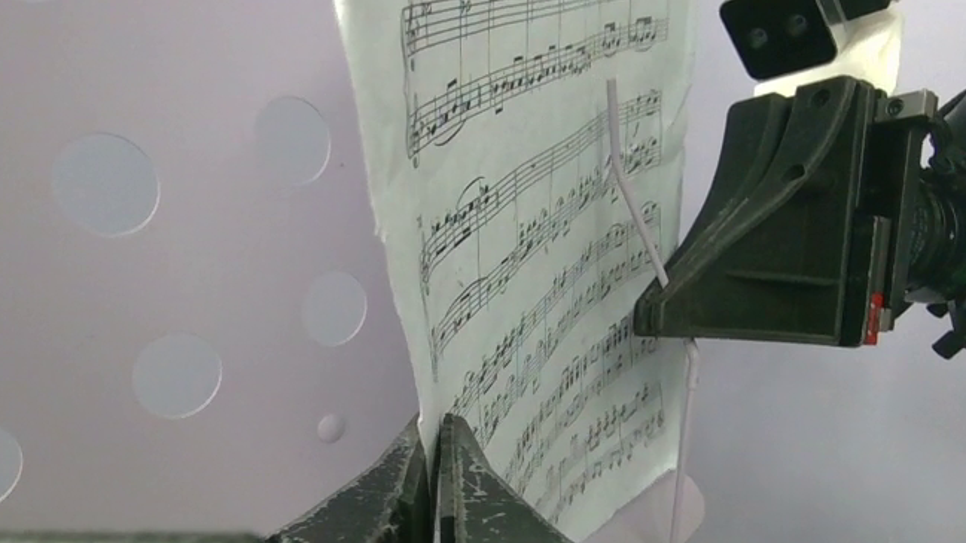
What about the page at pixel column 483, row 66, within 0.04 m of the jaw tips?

No.

